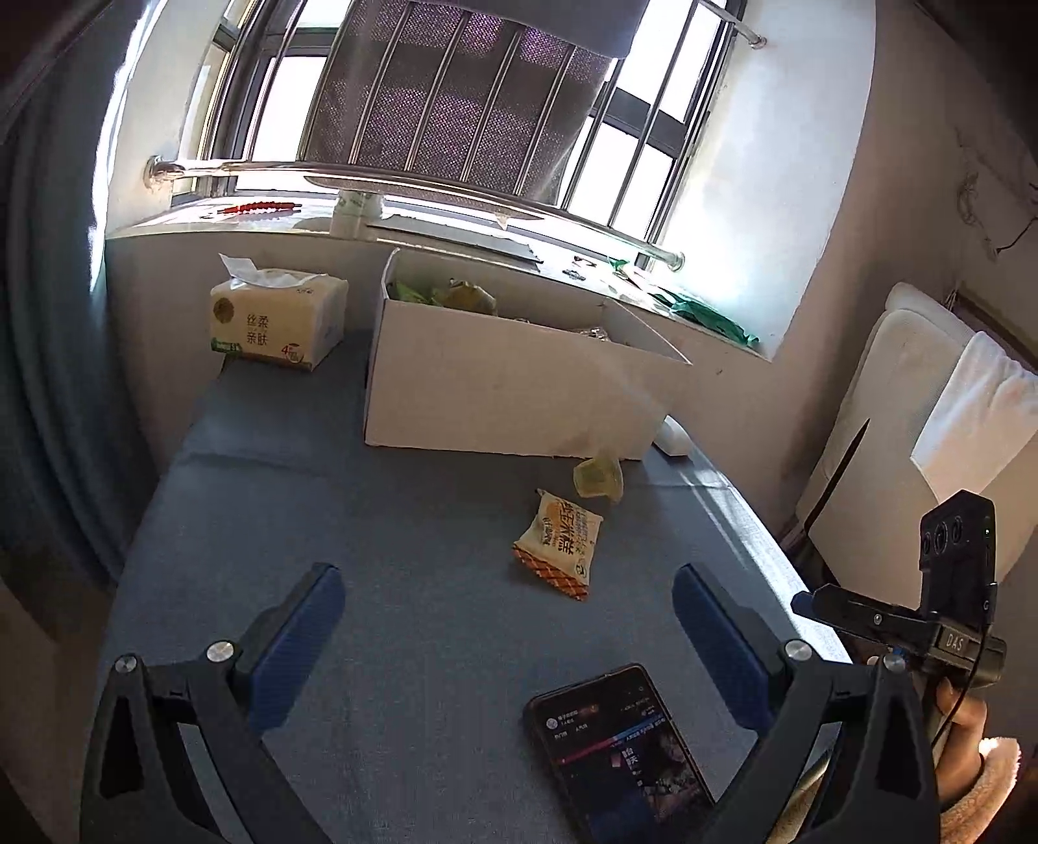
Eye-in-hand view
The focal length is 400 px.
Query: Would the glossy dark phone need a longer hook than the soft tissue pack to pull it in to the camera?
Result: No.
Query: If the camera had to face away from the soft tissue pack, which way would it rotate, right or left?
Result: Right.
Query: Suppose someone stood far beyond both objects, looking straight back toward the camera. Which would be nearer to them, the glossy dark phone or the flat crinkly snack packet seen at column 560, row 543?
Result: The flat crinkly snack packet.
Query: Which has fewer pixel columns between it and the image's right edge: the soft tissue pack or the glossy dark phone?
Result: The glossy dark phone.
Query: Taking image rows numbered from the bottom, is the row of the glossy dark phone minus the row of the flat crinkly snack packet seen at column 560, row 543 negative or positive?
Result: Negative.
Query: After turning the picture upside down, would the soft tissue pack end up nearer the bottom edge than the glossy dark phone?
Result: Yes.
